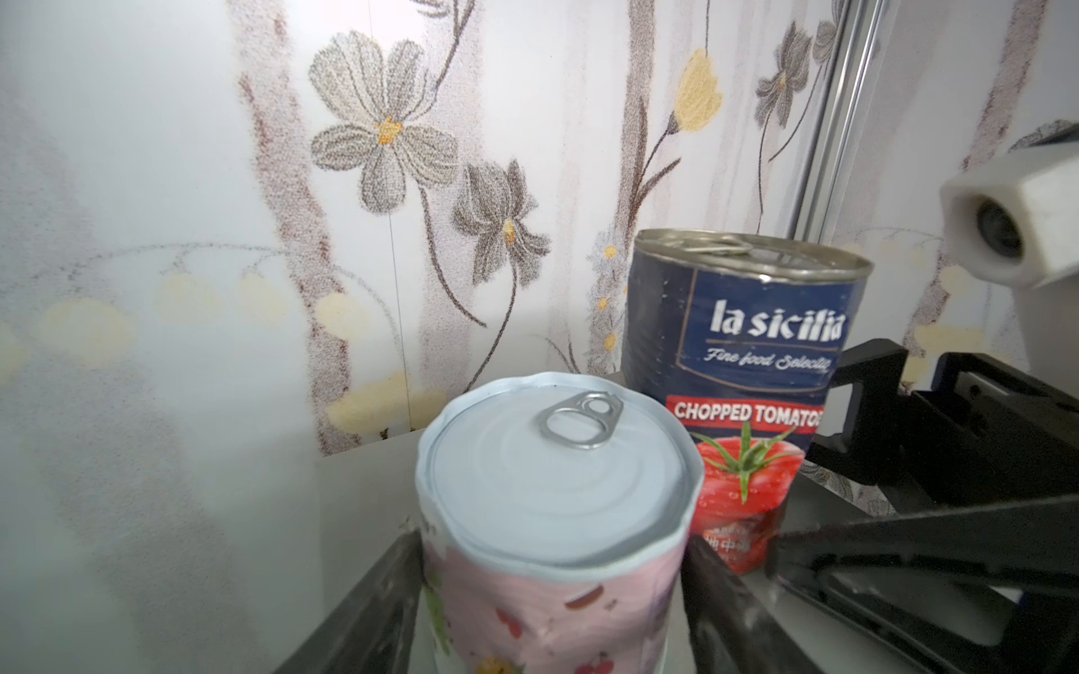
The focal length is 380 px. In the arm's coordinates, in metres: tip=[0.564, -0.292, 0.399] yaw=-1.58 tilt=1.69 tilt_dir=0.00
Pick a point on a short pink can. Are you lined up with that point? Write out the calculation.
Short pink can: pixel (548, 526)
Going straight down, the gripper lands at: (548, 550)
Gap right in the picture ≈ -0.001 m
Gap up in the picture ≈ -0.011 m (measured in the arm's xy plane; from this camera angle, the point appears above the landing spot)
Picture right, in the arm's axes = (cos(yaw), sin(yaw)) = (cos(-1.58), sin(-1.58)) = (-0.009, -1.000)
Picture up, in the arm's axes = (-sin(yaw), cos(yaw)) = (1.000, -0.009)
Move = gap right × picture right + gap up × picture up = -0.001 × (-0.009, -1.000) + (-0.011) × (1.000, -0.009) = (-0.011, 0.001) m
New position = tip + move = (0.564, -0.292) + (-0.011, 0.001) = (0.553, -0.291) m
Distance to move = √((-0.011)² + 0.001²) = 0.011 m
Lined up (within 0.02 m)? 0.011 < 0.02, so yes
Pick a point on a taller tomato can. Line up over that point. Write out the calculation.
Taller tomato can: pixel (742, 350)
Going straight down, the gripper lands at: (548, 550)
Gap right in the picture ≈ 0.054 m
Gap up in the picture ≈ 0.029 m
Picture right, in the arm's axes = (cos(yaw), sin(yaw)) = (cos(-1.58), sin(-1.58)) = (-0.009, -1.000)
Picture up, in the arm's axes = (-sin(yaw), cos(yaw)) = (1.000, -0.009)
Move = gap right × picture right + gap up × picture up = 0.054 × (-0.009, -1.000) + 0.029 × (1.000, -0.009) = (0.029, -0.054) m
New position = tip + move = (0.564, -0.292) + (0.029, -0.054) = (0.593, -0.346) m
Distance to move = √(0.029² + (-0.054)²) = 0.061 m
Lined up before moving (within 0.02 m)? 0.061 ≥ 0.02, so no
